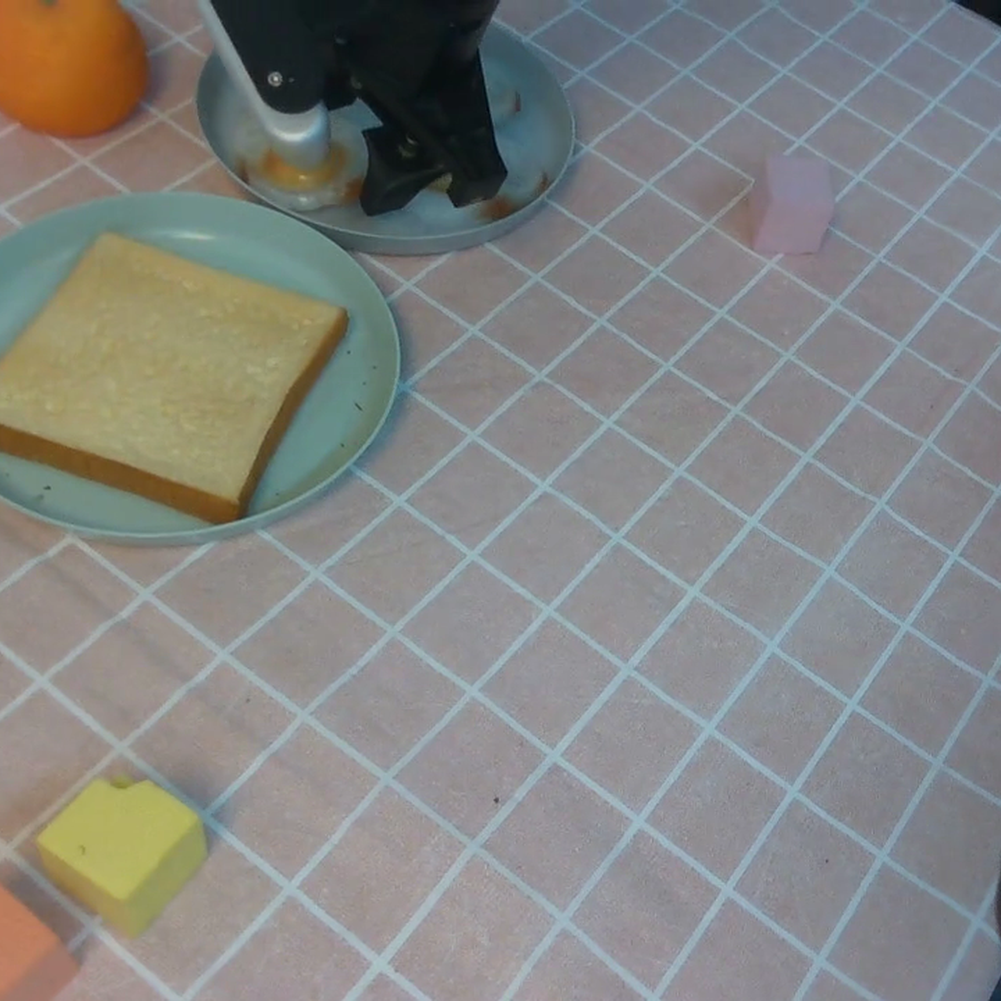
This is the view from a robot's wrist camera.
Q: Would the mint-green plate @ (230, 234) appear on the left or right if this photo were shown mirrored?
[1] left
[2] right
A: 2
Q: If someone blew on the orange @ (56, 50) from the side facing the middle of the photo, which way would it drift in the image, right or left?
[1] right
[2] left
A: 2
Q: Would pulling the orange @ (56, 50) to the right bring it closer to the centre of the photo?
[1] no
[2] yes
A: 2
